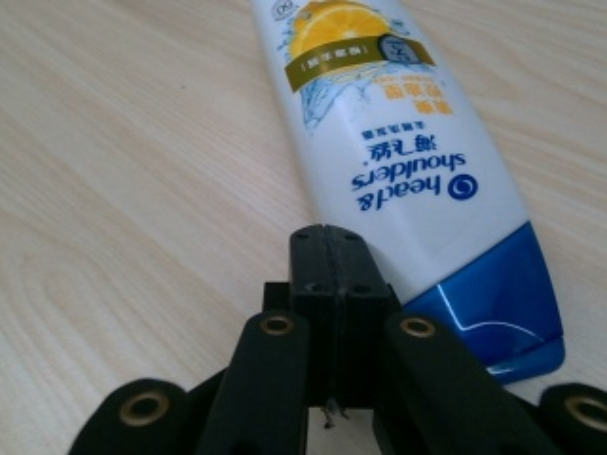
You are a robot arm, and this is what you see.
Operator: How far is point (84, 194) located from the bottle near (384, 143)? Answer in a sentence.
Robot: A string stretched from point (84, 194) to the bottle near (384, 143) would measure 11.9 cm.
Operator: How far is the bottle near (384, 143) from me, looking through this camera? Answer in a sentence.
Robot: In this image, the depth of the bottle near (384, 143) is roughly 12.7 cm.
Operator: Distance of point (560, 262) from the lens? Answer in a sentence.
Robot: Measured from the camera, point (560, 262) is 13.3 cm away.
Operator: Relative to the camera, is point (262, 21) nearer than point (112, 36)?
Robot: yes
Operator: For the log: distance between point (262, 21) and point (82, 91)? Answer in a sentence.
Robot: Point (82, 91) lies at a distance from point (262, 21) of about 9.4 cm.
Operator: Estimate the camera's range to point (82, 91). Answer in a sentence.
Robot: Looking through the camera, point (82, 91) is about 19.2 cm away.
